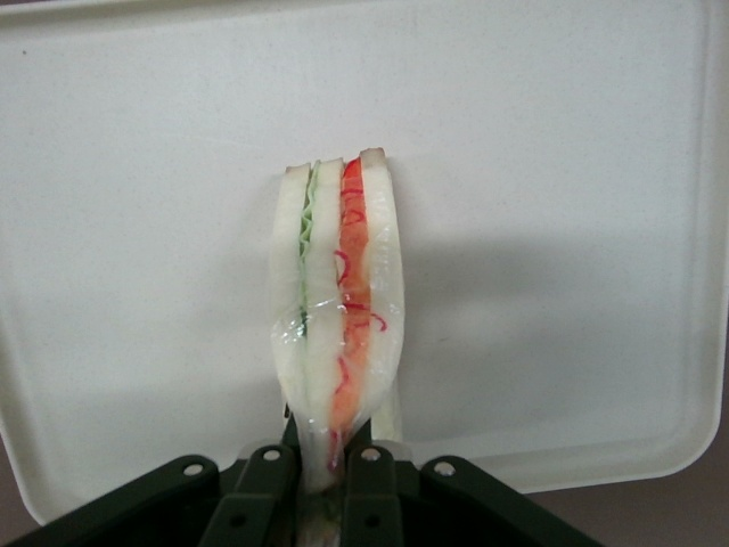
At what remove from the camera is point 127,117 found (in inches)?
8.11

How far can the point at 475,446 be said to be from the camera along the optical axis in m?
0.248

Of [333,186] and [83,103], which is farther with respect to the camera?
[83,103]

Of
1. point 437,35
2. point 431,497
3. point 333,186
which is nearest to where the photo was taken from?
point 431,497

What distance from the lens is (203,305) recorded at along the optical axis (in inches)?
8.93

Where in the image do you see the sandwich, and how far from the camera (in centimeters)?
(335,319), 14.1 centimeters

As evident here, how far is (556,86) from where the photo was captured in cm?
20.8

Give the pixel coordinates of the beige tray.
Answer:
[547, 172]

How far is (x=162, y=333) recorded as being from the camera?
0.752ft

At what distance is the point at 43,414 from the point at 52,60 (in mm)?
179

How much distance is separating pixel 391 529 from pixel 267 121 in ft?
0.598

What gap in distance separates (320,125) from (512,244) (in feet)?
0.365

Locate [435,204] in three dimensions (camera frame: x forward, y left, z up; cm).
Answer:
(21.9, -3.4, 3.7)

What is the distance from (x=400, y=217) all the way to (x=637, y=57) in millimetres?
133

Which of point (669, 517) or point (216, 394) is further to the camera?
point (669, 517)

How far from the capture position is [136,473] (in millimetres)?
246

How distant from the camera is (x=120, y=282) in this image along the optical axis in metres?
0.223

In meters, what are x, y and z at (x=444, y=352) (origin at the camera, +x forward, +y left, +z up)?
(0.235, -0.041, -0.039)

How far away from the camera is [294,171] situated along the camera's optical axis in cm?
19.8
